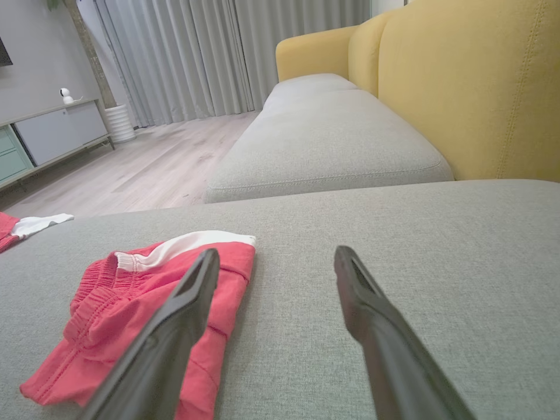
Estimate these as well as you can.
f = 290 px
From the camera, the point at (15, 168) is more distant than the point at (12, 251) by 147 cm.
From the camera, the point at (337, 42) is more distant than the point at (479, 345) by 231 cm.
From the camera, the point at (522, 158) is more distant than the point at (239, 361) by 31 cm.
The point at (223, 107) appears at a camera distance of 370 cm.
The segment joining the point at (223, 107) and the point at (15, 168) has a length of 234 cm.
